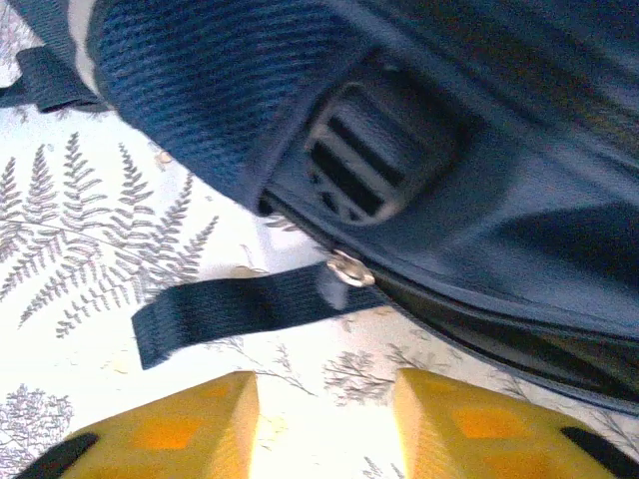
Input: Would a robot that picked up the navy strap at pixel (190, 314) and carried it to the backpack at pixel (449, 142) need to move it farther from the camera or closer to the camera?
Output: Closer
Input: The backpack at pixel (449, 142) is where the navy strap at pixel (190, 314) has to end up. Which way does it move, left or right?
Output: Right
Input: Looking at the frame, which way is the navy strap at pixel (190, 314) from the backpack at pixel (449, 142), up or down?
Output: Down
